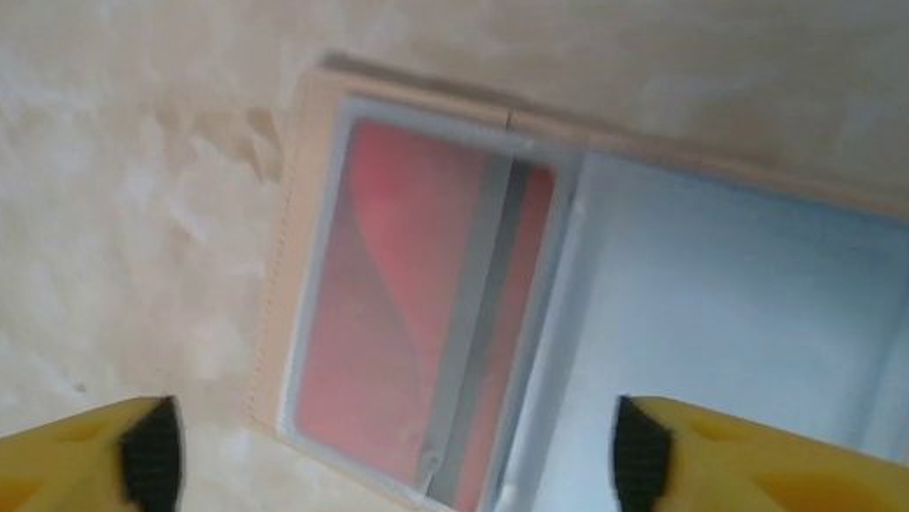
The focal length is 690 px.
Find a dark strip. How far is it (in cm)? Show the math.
Location: (442, 488)
Edges: (440, 501), (524, 164)
Span in the image = sqrt((524 - 440)^2 + (501 - 164)^2) = 347 px
True span: about 8.7 cm
Distance = focal length * true span / span in the image = 690 * 8.7 / 347 = 17.3 cm
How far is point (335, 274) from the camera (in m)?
0.183
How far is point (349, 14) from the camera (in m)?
0.184
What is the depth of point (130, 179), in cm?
22.4
